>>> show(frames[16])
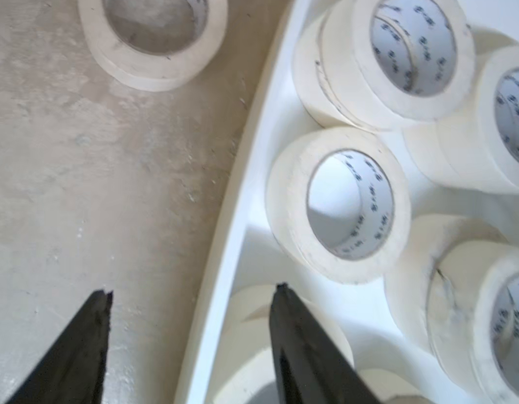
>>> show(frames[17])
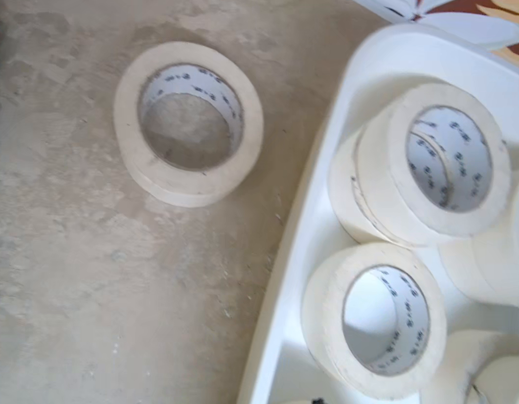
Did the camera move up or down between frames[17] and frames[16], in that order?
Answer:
Down.
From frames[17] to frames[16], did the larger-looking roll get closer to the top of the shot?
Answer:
Yes.
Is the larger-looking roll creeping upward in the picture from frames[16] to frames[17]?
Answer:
No.
